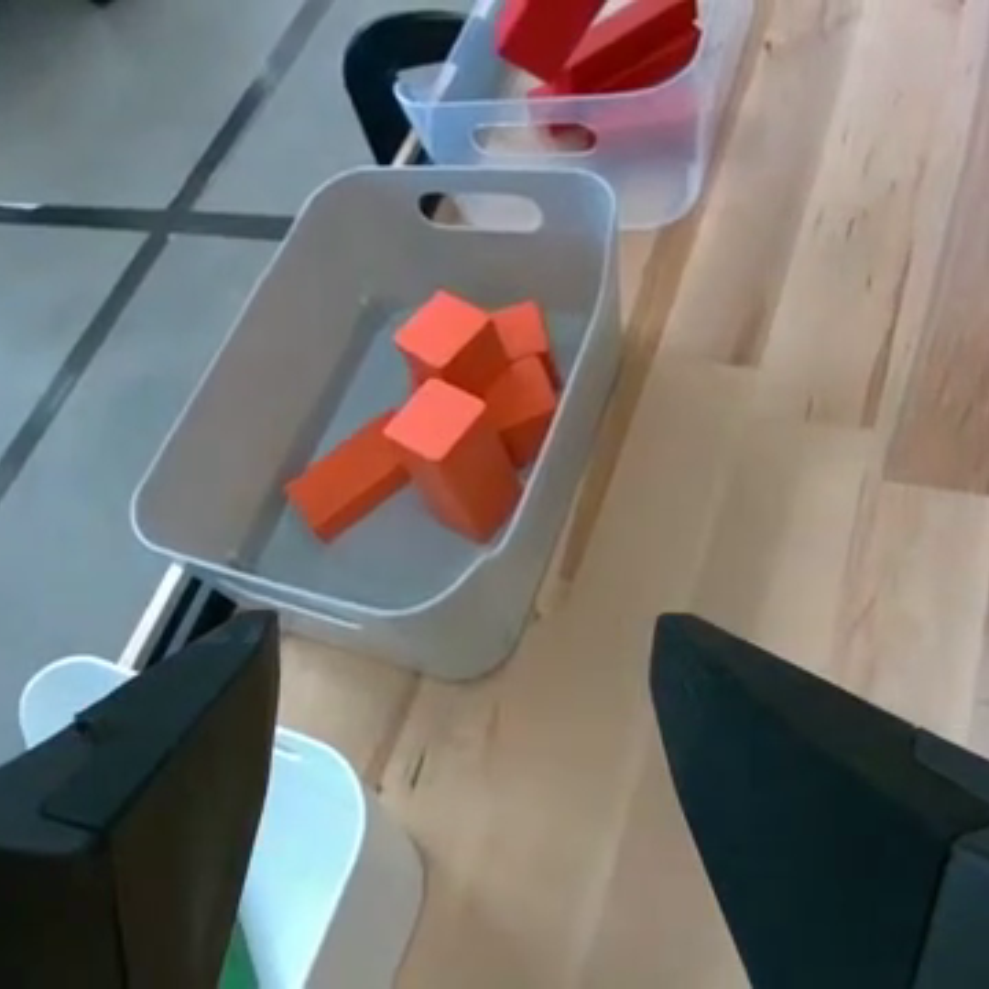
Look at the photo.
Seen from the camera, does reaching the red block near x=520, y=42 from its left put the hand between the salmon block near x=350, y=482 and the red block near x=520, y=42? -> yes
If the red block near x=520, y=42 rolls and bumps the salmon block near x=350, y=482, does the salmon block near x=350, y=482 get pushed right or left as the camera sees it? -> left
